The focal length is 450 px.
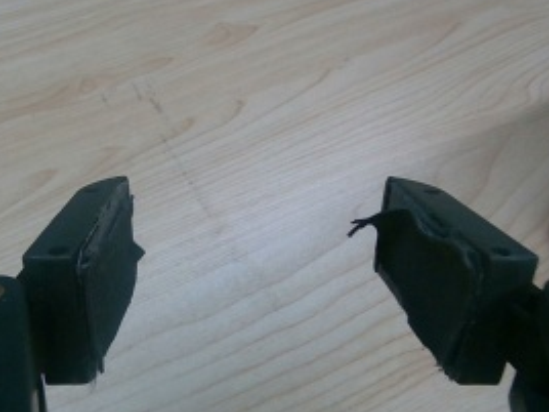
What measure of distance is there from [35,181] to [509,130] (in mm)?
270

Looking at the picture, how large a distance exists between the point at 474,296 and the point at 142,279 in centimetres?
15.6

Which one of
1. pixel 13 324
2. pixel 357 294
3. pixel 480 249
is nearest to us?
pixel 13 324

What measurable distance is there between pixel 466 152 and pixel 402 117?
4.0 centimetres

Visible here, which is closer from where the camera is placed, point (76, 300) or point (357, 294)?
point (76, 300)

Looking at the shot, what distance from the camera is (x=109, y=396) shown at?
0.561ft

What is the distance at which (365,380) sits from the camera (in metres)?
0.186

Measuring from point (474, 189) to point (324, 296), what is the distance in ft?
0.347

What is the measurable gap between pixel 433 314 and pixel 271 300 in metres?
0.119

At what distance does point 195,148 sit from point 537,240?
0.594 ft

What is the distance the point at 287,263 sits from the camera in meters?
0.213

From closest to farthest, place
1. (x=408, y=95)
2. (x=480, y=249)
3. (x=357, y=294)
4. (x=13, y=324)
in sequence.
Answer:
1. (x=13, y=324)
2. (x=480, y=249)
3. (x=357, y=294)
4. (x=408, y=95)

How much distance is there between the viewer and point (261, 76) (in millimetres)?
287

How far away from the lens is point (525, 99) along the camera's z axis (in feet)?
0.965

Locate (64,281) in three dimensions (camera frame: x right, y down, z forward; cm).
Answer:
(-3.5, 1.3, 7.1)

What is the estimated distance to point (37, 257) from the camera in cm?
7.0

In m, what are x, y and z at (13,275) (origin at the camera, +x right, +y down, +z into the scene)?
(-0.123, 0.033, 0.195)

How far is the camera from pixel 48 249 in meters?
0.072

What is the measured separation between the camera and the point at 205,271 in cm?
20.6

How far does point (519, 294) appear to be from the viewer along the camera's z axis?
0.260 feet

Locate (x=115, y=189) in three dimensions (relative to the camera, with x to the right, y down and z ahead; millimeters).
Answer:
(-36, -4, 97)

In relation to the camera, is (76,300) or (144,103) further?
(144,103)

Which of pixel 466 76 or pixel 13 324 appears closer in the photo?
pixel 13 324
